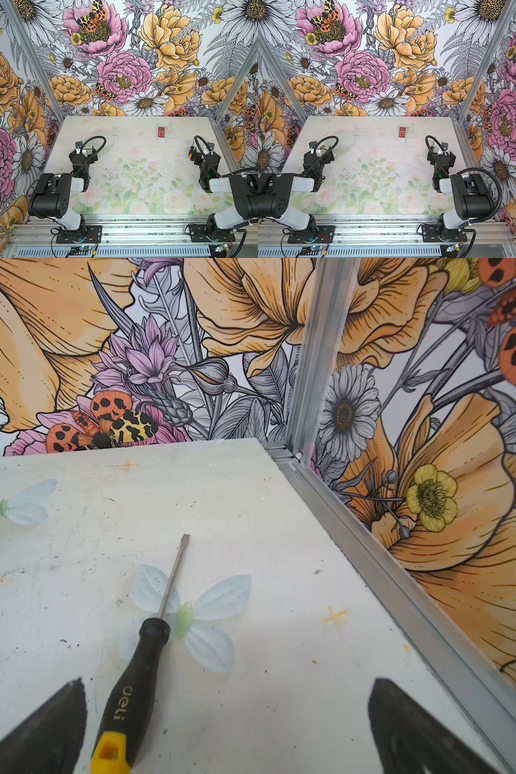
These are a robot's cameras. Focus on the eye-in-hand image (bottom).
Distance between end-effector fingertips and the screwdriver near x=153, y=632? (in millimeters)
118 millimeters

